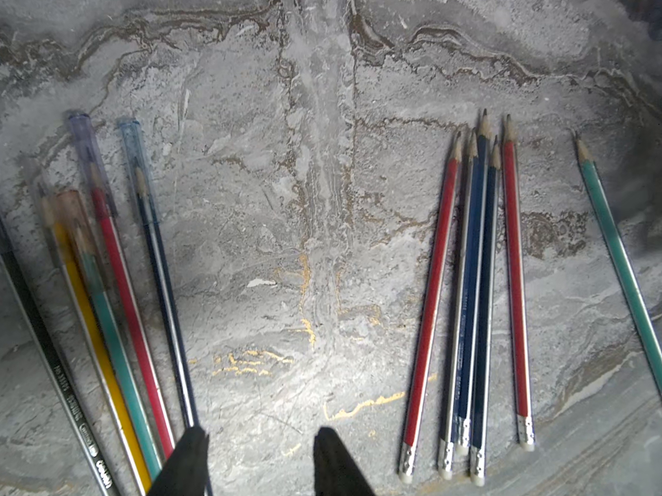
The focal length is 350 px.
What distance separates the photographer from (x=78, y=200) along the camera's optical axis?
0.145 m

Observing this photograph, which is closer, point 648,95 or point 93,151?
point 93,151

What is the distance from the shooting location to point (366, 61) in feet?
0.673

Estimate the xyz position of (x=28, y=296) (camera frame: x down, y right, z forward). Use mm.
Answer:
(21, -138, 136)

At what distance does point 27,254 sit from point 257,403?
131 mm

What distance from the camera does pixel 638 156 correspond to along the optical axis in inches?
10.74

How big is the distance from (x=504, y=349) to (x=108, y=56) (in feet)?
0.871

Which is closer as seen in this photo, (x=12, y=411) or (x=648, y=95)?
(x=12, y=411)

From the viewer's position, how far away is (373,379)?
0.201 m

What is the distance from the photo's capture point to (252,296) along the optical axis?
177 mm

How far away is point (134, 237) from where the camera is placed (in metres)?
0.157

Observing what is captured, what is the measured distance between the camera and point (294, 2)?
191 mm

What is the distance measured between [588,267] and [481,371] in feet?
0.321

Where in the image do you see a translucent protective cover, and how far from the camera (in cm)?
(82, 144), 14.4 cm

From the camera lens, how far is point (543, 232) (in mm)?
244

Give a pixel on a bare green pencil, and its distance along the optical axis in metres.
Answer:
(626, 283), 0.260 metres

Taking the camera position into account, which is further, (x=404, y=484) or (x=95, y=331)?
(x=404, y=484)

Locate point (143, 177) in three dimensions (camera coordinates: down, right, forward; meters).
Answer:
(-0.032, -0.089, 0.153)
